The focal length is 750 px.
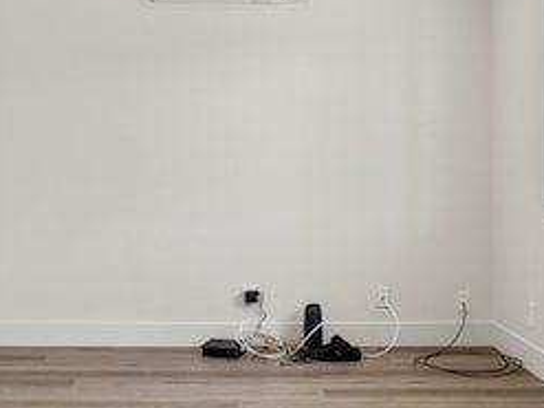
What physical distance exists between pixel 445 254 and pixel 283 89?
139 cm

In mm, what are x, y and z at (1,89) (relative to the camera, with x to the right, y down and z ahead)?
(-1614, -681, 4362)

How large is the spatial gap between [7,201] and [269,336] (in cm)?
175

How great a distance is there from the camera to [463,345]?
14.8 feet

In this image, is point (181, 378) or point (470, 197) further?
point (470, 197)

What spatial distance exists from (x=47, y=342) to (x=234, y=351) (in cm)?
114

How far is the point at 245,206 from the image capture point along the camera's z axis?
176 inches

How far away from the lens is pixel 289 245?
4.49m

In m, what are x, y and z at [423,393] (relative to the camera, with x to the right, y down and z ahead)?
(0.71, 0.89, 3.57)

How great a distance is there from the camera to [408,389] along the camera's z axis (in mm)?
3639

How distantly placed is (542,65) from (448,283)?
1.41m

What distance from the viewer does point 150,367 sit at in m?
4.03

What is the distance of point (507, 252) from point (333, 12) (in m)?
1.72

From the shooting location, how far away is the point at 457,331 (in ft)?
14.8

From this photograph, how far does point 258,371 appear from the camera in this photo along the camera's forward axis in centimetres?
397

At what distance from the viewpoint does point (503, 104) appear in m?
4.34

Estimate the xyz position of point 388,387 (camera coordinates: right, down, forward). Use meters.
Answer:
(0.56, 0.89, 3.68)

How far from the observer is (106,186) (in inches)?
174

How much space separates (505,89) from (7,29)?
9.59ft
